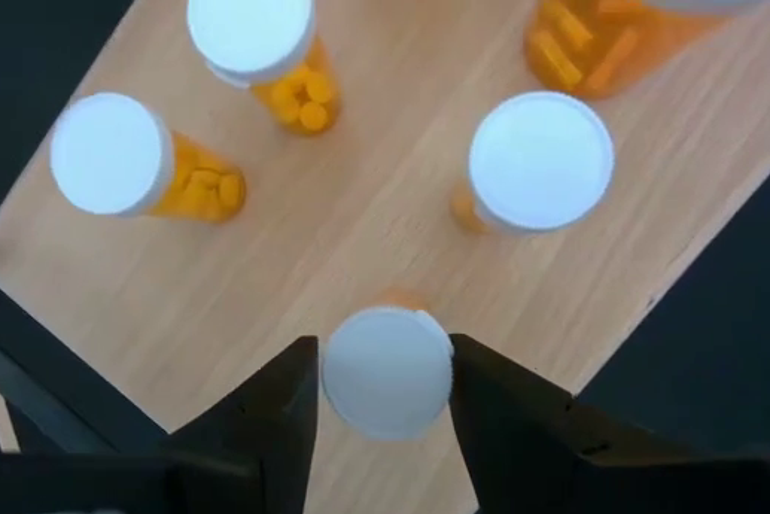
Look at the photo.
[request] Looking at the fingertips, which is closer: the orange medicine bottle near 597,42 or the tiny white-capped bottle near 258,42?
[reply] tiny white-capped bottle
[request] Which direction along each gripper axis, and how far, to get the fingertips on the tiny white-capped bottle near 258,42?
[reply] 2.6 cm to the left, 6.5 cm up, 1.5 cm forward
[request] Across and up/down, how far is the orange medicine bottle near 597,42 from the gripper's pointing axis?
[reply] 6.5 cm to the right, 6.9 cm up
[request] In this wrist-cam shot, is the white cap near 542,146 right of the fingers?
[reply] Yes
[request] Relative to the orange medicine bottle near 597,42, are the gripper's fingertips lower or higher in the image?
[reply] Lower
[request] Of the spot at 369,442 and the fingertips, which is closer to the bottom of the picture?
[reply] The spot at 369,442
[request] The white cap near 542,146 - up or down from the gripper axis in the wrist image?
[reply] up
